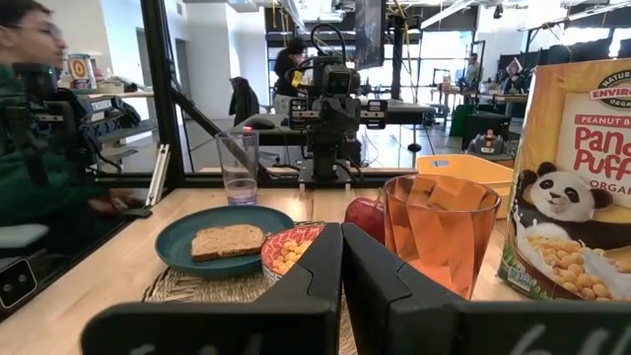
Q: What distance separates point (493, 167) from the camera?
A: Approximately 25.5 inches
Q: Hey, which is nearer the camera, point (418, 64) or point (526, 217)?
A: Point (526, 217)
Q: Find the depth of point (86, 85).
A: Approximately 105.7 inches
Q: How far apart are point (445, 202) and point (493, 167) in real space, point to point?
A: Approximately 16.9 inches
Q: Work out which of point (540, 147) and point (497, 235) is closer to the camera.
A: Point (540, 147)
